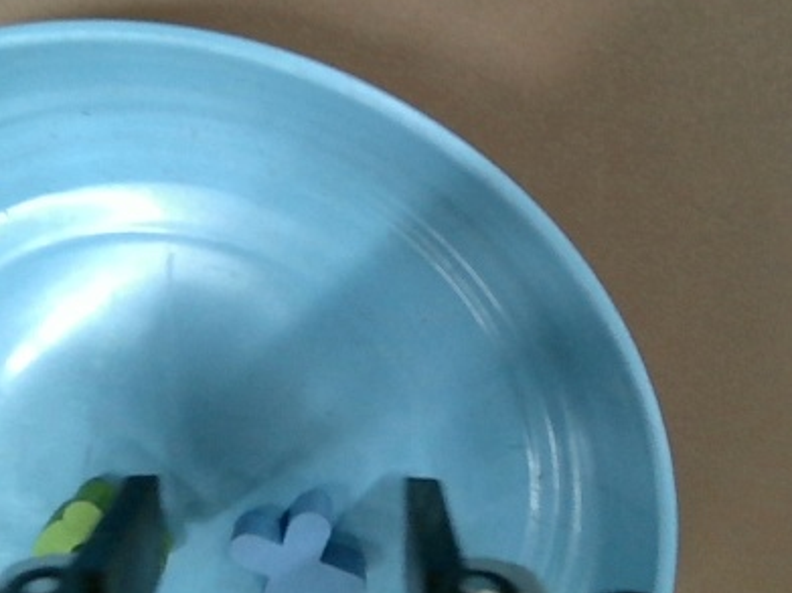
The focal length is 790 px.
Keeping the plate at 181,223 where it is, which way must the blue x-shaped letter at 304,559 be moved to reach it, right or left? Left.
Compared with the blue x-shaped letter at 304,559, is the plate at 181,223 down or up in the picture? Up.
